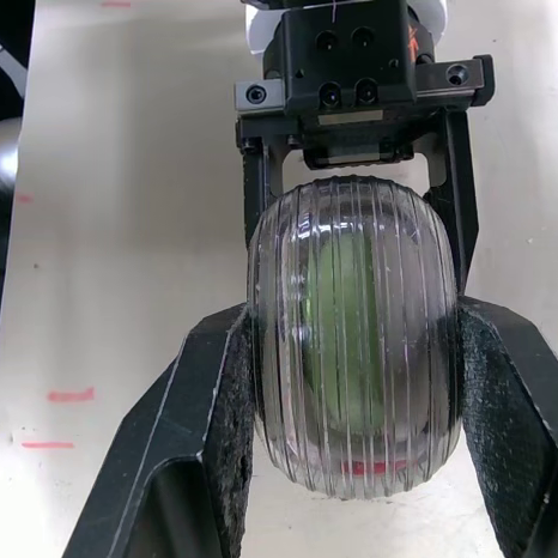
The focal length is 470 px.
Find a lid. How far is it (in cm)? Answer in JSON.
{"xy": [350, 346], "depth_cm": 8.2}
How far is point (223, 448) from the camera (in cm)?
6.5
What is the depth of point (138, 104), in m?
0.219
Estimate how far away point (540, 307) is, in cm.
18.2
